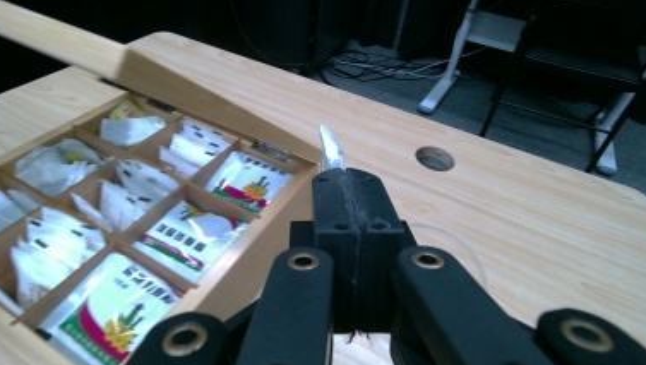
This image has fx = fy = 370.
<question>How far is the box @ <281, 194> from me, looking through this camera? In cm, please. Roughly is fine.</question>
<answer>Looks like 30 cm.</answer>
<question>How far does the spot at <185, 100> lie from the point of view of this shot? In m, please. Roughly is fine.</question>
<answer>It's roughly 0.15 m from the lens.</answer>
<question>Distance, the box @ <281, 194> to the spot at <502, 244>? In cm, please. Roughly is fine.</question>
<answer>About 24 cm apart.</answer>
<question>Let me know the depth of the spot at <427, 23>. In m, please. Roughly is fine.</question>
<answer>Looks like 2.08 m.</answer>
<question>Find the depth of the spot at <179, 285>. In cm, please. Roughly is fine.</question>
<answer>Estimated at 24 cm.</answer>
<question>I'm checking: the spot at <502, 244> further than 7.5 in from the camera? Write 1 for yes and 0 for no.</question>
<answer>1</answer>
